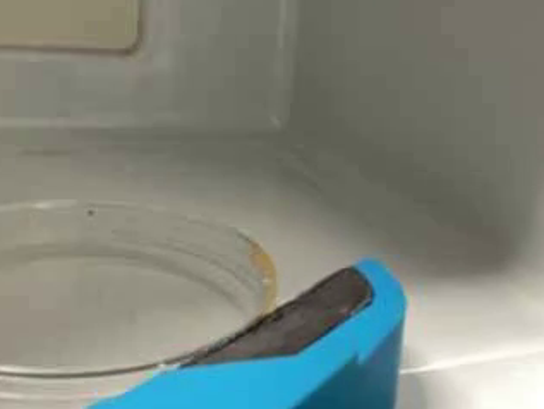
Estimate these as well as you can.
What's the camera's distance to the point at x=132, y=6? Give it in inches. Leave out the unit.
15.0

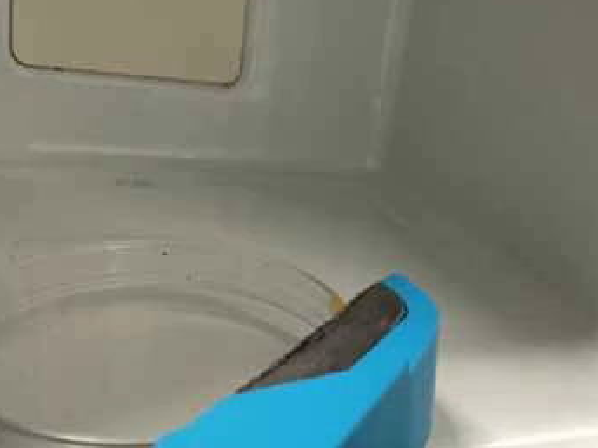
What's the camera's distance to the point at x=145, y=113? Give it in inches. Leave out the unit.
15.3

